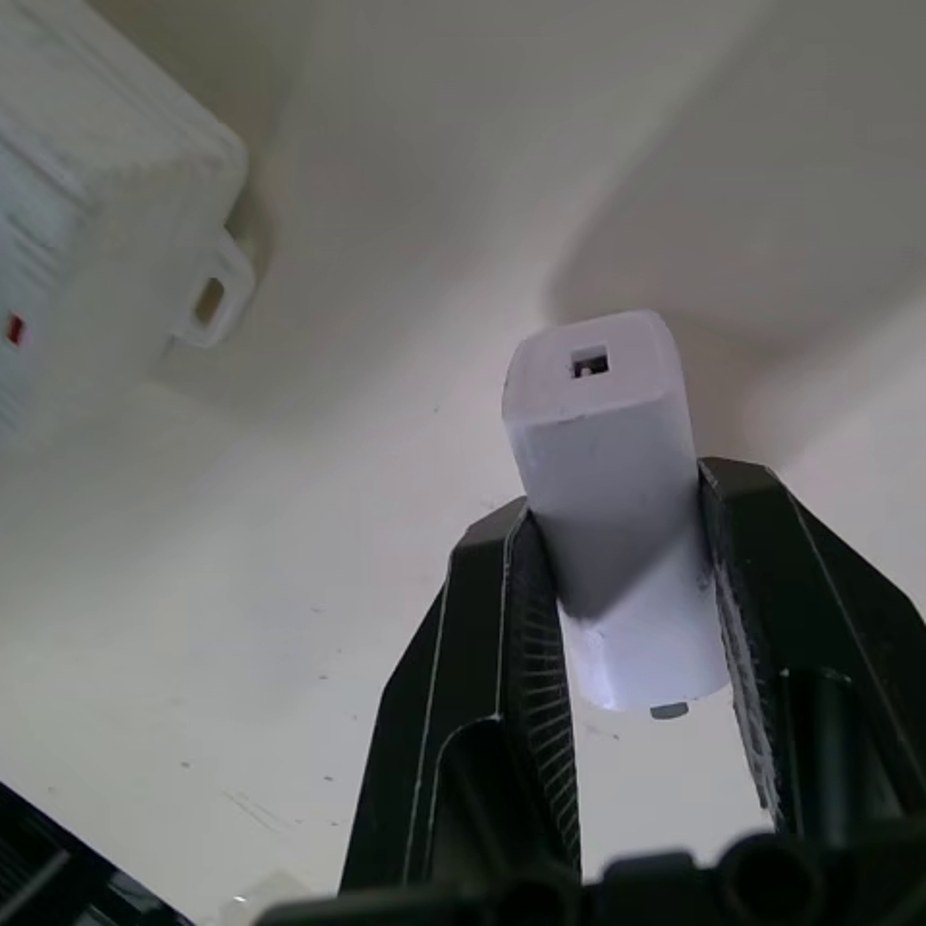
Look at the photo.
Question: What is the maximum extent of the white charger at 600,465 (cm)?
Answer: 5.2

Question: How wide does the hand have to open to take the white charger at 600,465 (cm)?
Answer: 1.9

